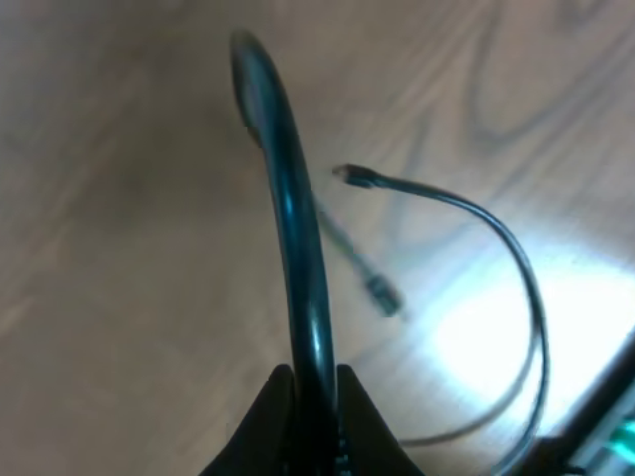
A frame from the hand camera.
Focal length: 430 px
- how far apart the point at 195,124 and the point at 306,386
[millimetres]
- Around 274 mm, point to point.
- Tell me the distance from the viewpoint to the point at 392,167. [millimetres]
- Approximately 301 mm.
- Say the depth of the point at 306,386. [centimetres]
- 8.2 cm or so.
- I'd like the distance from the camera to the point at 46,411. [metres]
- The camera is 0.347 m from the point at 46,411.
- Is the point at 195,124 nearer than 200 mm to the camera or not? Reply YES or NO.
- NO
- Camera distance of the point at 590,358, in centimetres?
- About 29.4 cm.
